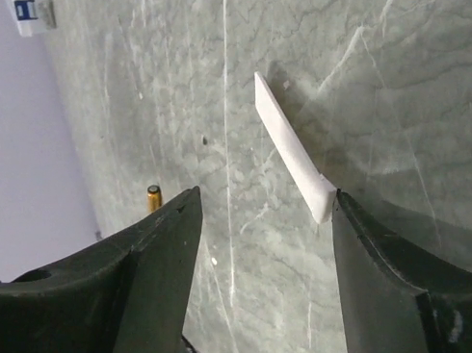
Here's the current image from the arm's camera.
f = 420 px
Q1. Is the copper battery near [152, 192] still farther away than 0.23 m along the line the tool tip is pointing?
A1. no

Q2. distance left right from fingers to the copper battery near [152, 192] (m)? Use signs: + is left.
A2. +0.104

